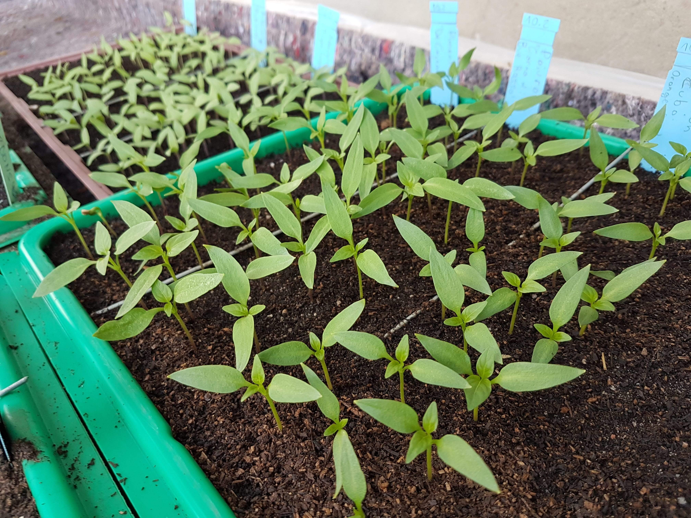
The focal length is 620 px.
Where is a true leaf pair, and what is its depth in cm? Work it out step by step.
Position in the image: (487, 368)
Endpoints: (415, 335), (580, 375)
Size in pixels = sqrt((580 - 415)^2 + (375 - 335)^2) = 170 px
Physical size ≈ 5.5 cm
Distance = focal length * physical size / size in pixels = 620 * 5.5 / 170 = 20.1 cm
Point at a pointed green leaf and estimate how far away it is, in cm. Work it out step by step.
Position in the image: (535, 376)
Endpoints: (492, 380), (585, 371)
Size in pixels = sqrt((585 - 492)^2 + (380 - 371)^2) = 93 px
Physical size ≈ 2.9 cm
Distance = focal length * physical size / size in pixels = 620 * 2.9 / 93 = 19.3 cm
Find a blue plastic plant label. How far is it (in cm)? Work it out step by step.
Position in the image: (530, 63)
Endpoints: (513, 127), (542, 16)
Size in pixels = sqrt((542 - 513)^2 + (127 - 16)^2) = 115 px
Physical size ≈ 6.6 cm
Distance = focal length * physical size / size in pixels = 620 * 6.6 / 115 = 35.6 cm
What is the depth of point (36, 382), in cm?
26.7
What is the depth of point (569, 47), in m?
0.383
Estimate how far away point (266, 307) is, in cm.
28.7
